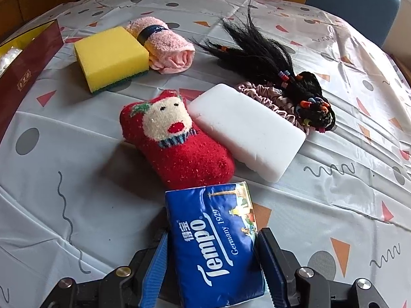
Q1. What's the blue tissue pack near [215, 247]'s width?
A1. 46mm

